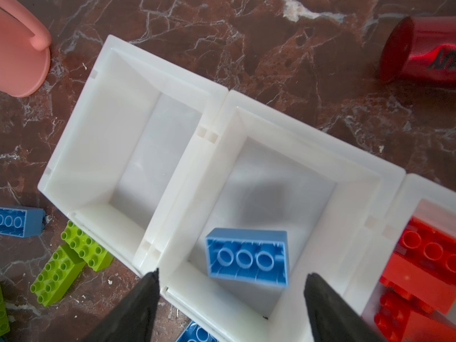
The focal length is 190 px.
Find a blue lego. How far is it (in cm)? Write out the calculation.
Pixel: (246, 254)
Opposite edges: (206, 254), (288, 259)
Size in pixels = √((288 - 206)² + (259 - 254)²) = 82 px
True size ≈ 6.0 cm
Depth = focal length × true size / size in pixels = 190 × 6.0 / 82 = 13.9 cm
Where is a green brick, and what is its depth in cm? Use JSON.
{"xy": [61, 271], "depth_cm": 23.1}
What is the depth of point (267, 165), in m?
0.204
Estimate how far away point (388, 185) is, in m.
0.114
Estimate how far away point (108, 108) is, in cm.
18.5
